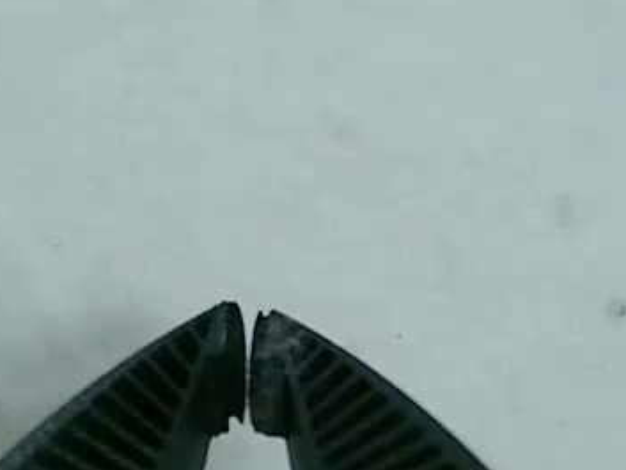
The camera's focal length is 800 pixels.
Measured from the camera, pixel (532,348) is 167 mm away.
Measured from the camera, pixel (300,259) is 156 mm away.
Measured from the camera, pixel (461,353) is 163 mm away.
